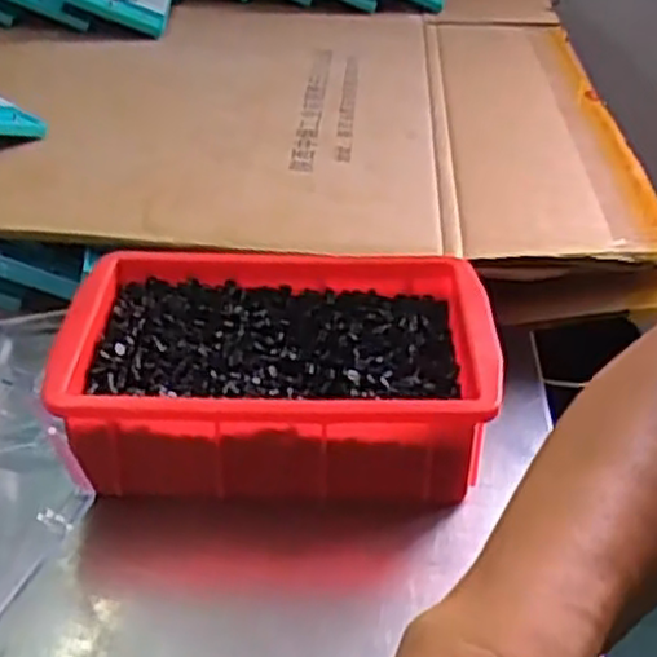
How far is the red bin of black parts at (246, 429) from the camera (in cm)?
47.5
